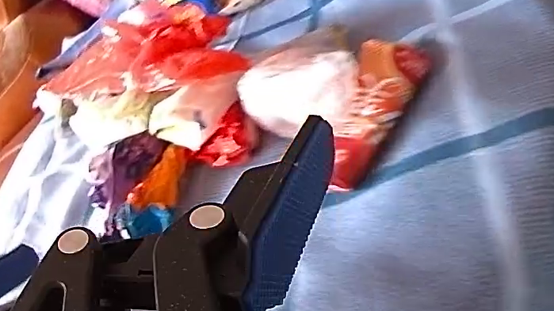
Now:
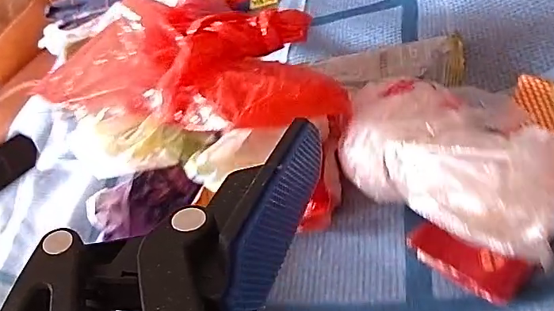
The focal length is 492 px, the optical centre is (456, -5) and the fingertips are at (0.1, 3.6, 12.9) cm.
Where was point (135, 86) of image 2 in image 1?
[114, 72]
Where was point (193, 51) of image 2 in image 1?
[152, 47]
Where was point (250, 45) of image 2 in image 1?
[190, 40]
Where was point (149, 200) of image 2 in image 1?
[127, 160]
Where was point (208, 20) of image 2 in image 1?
[162, 29]
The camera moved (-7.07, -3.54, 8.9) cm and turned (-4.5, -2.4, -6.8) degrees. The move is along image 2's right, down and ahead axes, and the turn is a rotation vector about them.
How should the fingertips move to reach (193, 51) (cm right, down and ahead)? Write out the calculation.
Match in image 1: (152, 47)
Lens distortion: large, but it mostly cancels out here
With the camera's turn undone = (152, 47) rotated by (4.5, 2.4, 6.8) degrees = (179, -27)
Parallax in y = -27 - 51 = -78 px
Pixels from centre = -27 - (-5) = -22 px
Depth = (focal length × move down - pixels from centre × move ahead) / parallax = (492 × (-3.54) - (-22) × 8.9) / (-78) = (-1741.68 - (-195.8)) / (-78) = -1545.88 / (-78) = 19.8 cm
Right of the camera ≈ -11.9 cm
Down from the camera ≈ 2.5 cm
From the fingertips = (right, down, depth) - fingertips = (-11.9, 2.5, 19.8) - (0.1, 3.6, 12.9) = (-12.0, -1.1, 6.9) cm
Is that point where the fingertips would close? no
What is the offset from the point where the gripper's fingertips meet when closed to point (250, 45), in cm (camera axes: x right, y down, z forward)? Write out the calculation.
Match in image 1: (190, 40)
Lens distortion: large, but it mostly cancels out here
With the camera's turn undone = (190, 40) rotated by (4.5, 2.4, 6.8) degrees = (215, -29)
Parallax in y = -29 - 45 = -74 px
Pixels from centre = -29 - (-5) = -24 px
Depth = (focal length × move down - pixels from centre × move ahead) / parallax = (492 × (-3.54) - (-24) × 8.9) / (-74) = (-1741.68 - (-213.6)) / (-74) = -1528.08 / (-74) = 20.6 cm
Right of the camera ≈ -9.3 cm
Down from the camera ≈ 2.2 cm
From the fingertips = (right, down, depth) - fingertips = (-9.3, 2.2, 20.6) - (0.1, 3.6, 12.9) = (-9.4, -1.4, 7.7) cm
Is that point where the fingertips would close? no
